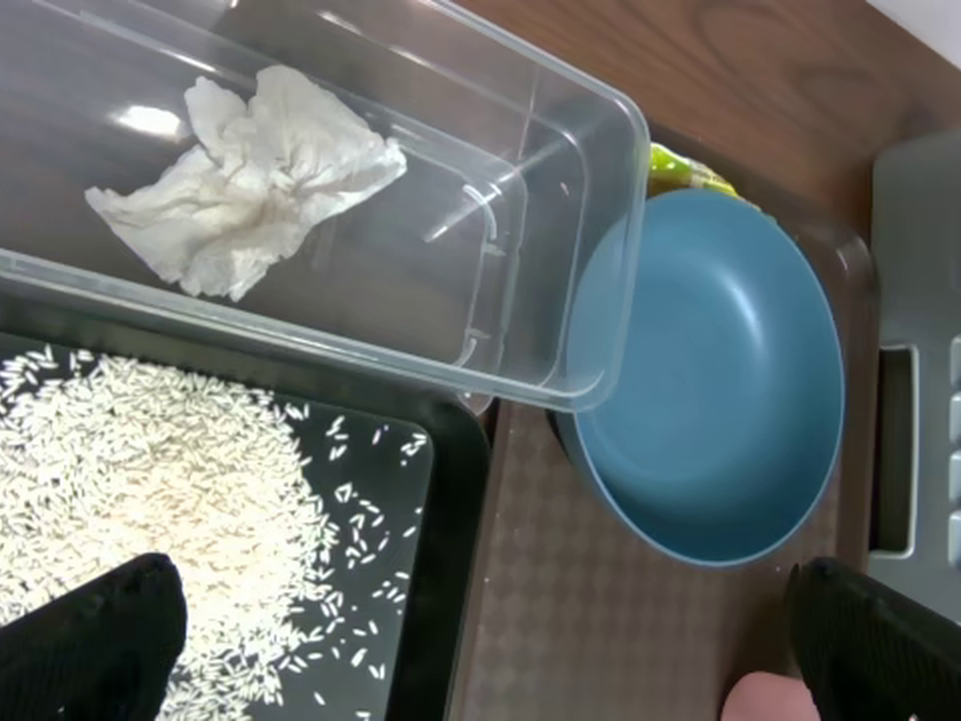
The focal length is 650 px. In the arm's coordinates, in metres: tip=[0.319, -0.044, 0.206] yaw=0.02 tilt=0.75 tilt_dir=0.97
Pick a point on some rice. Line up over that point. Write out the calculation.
Rice: at (135, 461)
Spot straight below the gripper: (250, 494)
Gap right in the picture ≈ -0.046 m
Gap up in the picture ≈ 0.014 m
Picture right, in the arm's axes = (cos(yaw), sin(yaw)) = (cos(0.02), sin(0.02)) = (1.000, 0.020)
Picture up, in the arm's axes = (-sin(yaw), cos(yaw)) = (-0.020, 1.000)
Move = gap right × picture right + gap up × picture up = -0.046 × (1.000, 0.020) + 0.014 × (-0.020, 1.000) = (-0.046, 0.013) m
Target = tip + move = (0.319, -0.044) + (-0.046, 0.013) = (0.273, -0.031) m
Distance to move = √((-0.046)² + 0.013²) = 0.048 m
Already lined up (within 0.02 m)? 0.048 ≥ 0.02, so no
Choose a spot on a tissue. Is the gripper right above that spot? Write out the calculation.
Tissue: at (291, 161)
Spot straight below the gripper: (250, 494)
Gap right in the picture ≈ 0.004 m
Gap up in the picture ≈ 0.139 m
Picture right, in the arm's axes = (cos(yaw), sin(yaw)) = (cos(0.02), sin(0.02)) = (1.000, 0.020)
Picture up, in the arm's axes = (-sin(yaw), cos(yaw)) = (-0.020, 1.000)
Move = gap right × picture right + gap up × picture up = 0.004 × (1.000, 0.020) + 0.139 × (-0.020, 1.000) = (0.001, 0.139) m
Target = tip + move = (0.319, -0.044) + (0.001, 0.139) = (0.320, 0.095) m
Distance to move = √(0.001² + 0.139²) = 0.139 m
Lined up (within 0.02 m)? 0.139 ≥ 0.02, so no
